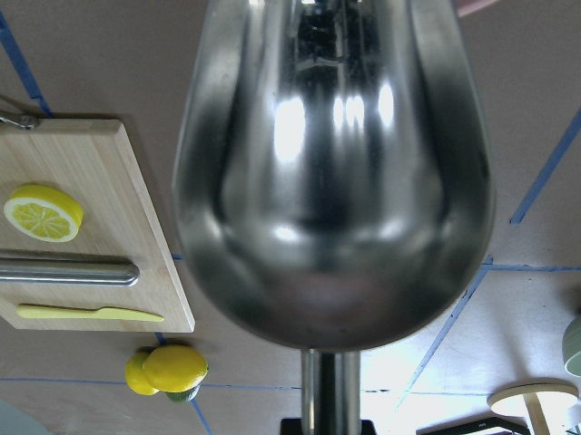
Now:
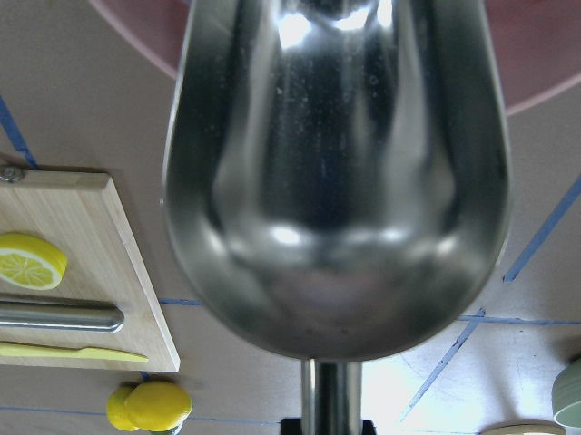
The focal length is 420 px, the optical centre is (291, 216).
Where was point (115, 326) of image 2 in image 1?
[131, 280]
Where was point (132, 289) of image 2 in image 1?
[147, 242]
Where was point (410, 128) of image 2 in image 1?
moved
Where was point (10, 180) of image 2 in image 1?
[26, 127]
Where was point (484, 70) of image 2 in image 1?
moved
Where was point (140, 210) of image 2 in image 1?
[151, 158]
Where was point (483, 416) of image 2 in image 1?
[494, 375]
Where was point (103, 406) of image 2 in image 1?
[122, 374]
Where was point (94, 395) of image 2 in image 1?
[113, 362]
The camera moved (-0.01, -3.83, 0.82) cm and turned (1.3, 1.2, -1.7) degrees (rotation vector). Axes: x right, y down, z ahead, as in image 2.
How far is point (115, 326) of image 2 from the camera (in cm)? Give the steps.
In image 1: (131, 280)
Lens distortion: small
With the camera's turn undone = (131, 280) rotated by (-1.3, -1.2, 1.7) degrees = (118, 285)
Shift in y = 285 - 326 = -41 px
Pixels from centre = 285 - 216 = 69 px
Depth = (focal length · move down - pixels from centre · move ahead) / shift = (420 · (-3.83) - 69 · 0.82) / (-41) = (-1608.6 - 56.58) / (-41) = -1665.18 / (-41) = 40.6 cm
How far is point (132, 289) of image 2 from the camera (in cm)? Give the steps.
In image 1: (147, 242)
Lens distortion: small
With the camera's turn undone = (147, 242) rotated by (-1.3, -1.2, 1.7) degrees = (136, 247)
Shift in y = 247 - 289 = -42 px
Pixels from centre = 247 - 216 = 31 px
Depth = (focal length · move down - pixels from centre · move ahead) / shift = (420 · (-3.83) - 31 · 0.82) / (-42) = (-1608.6 - 25.42) / (-42) = -1634.02 / (-42) = 38.9 cm
